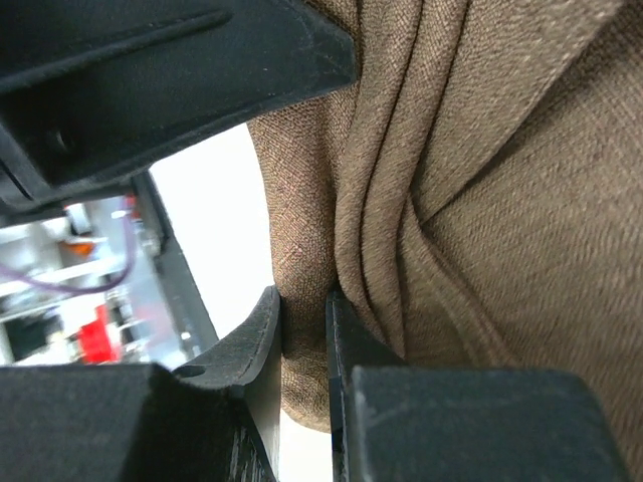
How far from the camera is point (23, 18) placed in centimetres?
7.9

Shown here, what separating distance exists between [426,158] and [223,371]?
7.0 cm

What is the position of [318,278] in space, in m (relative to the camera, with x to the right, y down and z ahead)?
(-0.002, 0.011, 0.128)

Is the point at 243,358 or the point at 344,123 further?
the point at 344,123

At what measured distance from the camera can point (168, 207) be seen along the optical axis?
342 millimetres

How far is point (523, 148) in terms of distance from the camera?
0.08 meters

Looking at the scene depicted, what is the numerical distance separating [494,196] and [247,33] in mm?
71

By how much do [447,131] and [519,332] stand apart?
5.3 cm

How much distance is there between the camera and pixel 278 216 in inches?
4.92

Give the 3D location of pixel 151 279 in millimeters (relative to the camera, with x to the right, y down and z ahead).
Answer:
(-213, 45, 483)

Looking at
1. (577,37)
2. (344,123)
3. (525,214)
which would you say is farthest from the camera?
(344,123)

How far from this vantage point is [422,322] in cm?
12.0

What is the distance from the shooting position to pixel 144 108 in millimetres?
95

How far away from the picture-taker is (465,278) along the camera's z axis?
0.10 metres

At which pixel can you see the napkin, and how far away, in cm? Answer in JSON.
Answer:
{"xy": [521, 201], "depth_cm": 8.8}

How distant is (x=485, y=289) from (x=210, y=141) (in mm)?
179

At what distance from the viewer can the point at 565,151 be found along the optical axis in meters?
0.08

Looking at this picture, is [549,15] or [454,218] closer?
[549,15]
